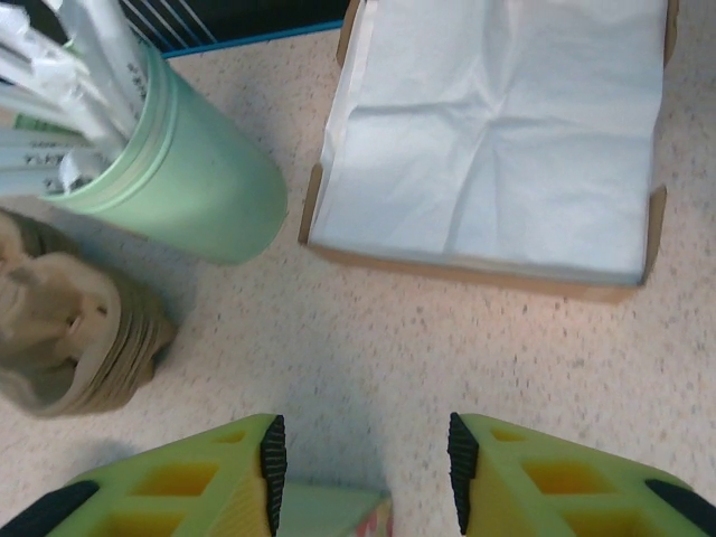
Input: If the image centre were the origin and the x-axis pointed right, would the green cup's x value be negative or positive?
Output: negative
Input: If you cut the picture in two and binned the half without the green cup, which half, right or left, did you bin?
Output: right
Input: Suppose you stand behind the camera facing the same way. Which shoulder, right or left, is the brown cardboard napkin box seen at [583, 291] closer to?
Output: right
